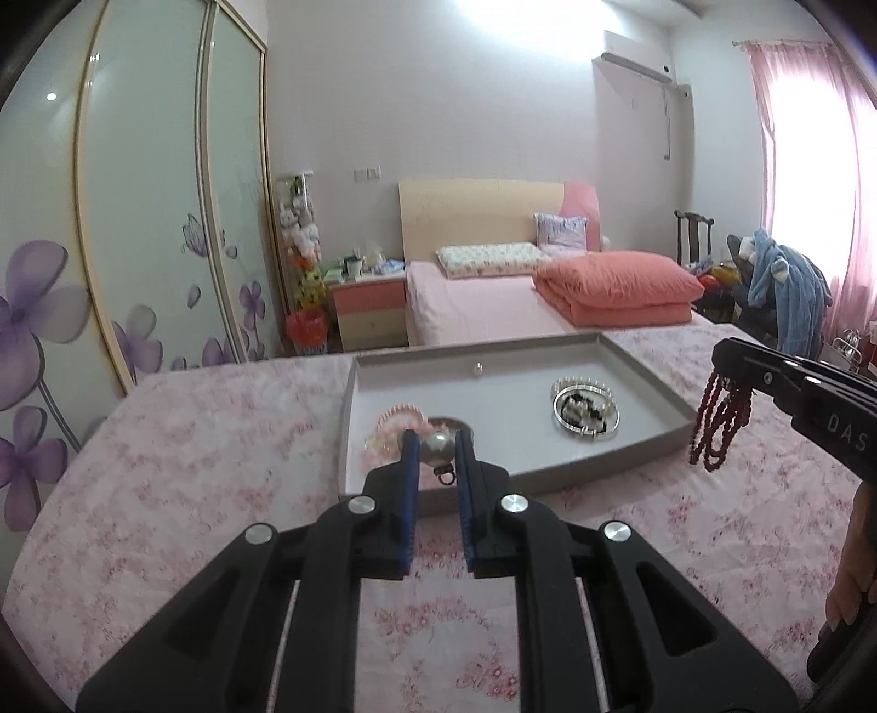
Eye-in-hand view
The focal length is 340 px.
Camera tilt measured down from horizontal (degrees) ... 27
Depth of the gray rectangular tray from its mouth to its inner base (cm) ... 3.1
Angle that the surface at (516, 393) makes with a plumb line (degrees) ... 89
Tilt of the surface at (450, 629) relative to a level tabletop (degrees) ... 0
